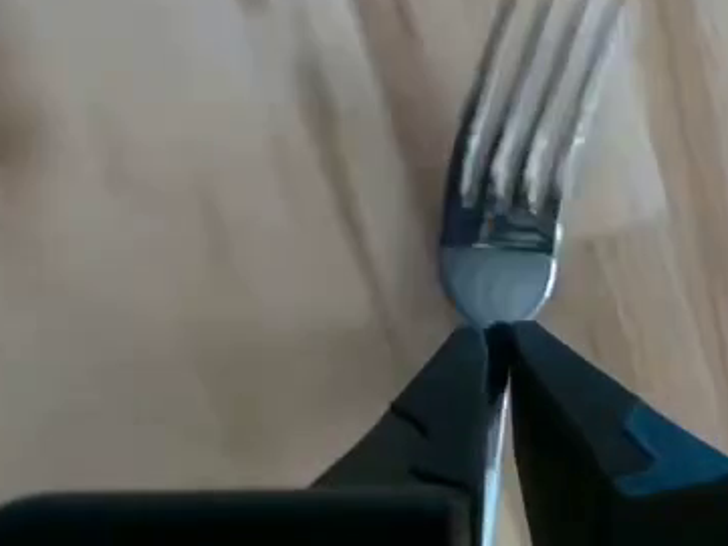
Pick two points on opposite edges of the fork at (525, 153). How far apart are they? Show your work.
True size ≈ 2.1 cm
Edge pixels: (456, 135), (571, 165)
Apparent size = sqrt((571 - 456)^2 + (165 - 135)^2) = 119 px
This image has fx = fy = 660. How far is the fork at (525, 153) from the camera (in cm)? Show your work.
Distance = focal length * true size / apparent size = 660 * 2.1 / 119 = 11.6 cm
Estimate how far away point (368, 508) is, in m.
0.04
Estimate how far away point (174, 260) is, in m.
0.11
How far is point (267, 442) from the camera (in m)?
0.12
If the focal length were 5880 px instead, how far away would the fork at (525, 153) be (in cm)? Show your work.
Distance = focal length * true size / apparent size = 5880 * 2.1 / 119 = 103.8 cm
